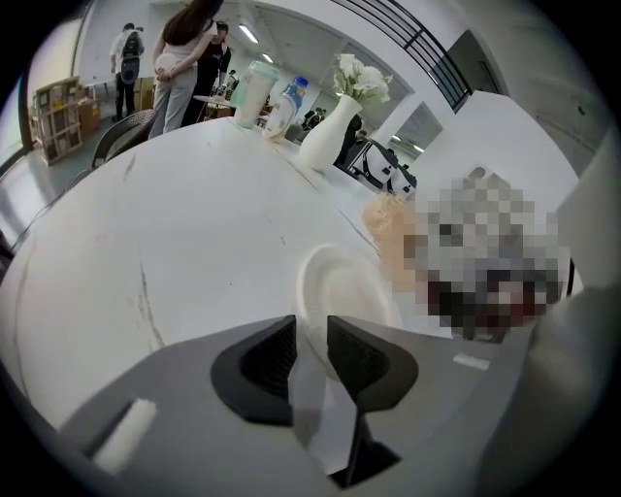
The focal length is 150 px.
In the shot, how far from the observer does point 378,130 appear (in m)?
2.169

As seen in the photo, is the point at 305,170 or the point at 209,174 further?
the point at 305,170

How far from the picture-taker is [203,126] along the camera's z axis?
0.239m

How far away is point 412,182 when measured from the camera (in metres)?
2.084

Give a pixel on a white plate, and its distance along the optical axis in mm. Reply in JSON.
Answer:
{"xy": [344, 286], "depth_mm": 165}

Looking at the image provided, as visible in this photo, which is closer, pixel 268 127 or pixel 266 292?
pixel 266 292

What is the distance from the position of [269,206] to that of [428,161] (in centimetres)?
329.5

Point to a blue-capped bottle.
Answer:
(283, 105)

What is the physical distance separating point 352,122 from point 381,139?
1485 millimetres

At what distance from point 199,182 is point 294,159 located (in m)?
0.268

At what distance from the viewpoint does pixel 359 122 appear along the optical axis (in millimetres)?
1324

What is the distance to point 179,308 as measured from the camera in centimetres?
7.4

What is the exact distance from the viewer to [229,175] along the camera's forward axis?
0.595 ft

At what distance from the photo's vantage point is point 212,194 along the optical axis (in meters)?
0.146

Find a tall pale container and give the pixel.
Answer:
(253,92)

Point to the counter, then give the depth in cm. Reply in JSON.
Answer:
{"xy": [194, 233], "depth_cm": 11.0}

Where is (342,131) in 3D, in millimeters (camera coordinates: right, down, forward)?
(82, -289, 309)

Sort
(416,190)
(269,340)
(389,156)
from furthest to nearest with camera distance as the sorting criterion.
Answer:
1. (416,190)
2. (389,156)
3. (269,340)

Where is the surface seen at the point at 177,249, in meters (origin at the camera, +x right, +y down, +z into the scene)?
(-0.106, 0.003, 0.094)

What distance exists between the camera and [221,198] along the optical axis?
0.493 feet

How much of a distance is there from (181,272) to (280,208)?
0.458 feet
